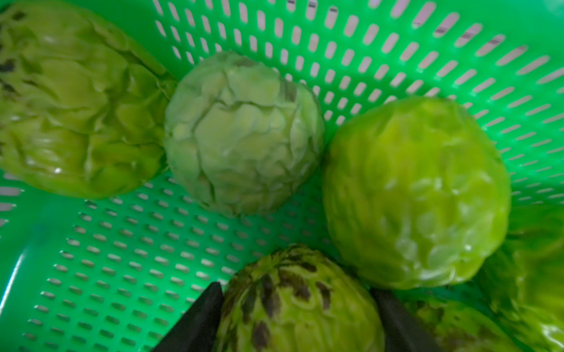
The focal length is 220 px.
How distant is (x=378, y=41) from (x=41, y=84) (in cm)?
10.6

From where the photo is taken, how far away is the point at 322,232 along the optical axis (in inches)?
4.99

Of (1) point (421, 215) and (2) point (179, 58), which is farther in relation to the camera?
(2) point (179, 58)

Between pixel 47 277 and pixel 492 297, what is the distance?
22.6cm

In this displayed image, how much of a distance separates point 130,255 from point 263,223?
0.234 ft

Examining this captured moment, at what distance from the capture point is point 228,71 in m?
0.071

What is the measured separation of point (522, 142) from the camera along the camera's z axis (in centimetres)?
8.7

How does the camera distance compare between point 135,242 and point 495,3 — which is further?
point 135,242

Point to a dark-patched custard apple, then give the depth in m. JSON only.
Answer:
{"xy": [301, 323], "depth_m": 0.060}

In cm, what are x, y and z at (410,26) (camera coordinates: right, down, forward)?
(4.0, -4.3, 6.5)

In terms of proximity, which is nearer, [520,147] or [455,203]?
[455,203]

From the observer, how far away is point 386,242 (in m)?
0.069

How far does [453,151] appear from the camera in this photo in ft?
0.211

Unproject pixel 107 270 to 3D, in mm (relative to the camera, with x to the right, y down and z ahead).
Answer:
(-91, 46, 122)

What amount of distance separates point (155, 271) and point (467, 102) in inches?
6.44

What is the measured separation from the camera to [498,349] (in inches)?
3.04

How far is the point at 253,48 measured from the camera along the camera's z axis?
0.089m

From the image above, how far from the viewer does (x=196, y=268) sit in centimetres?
12.4
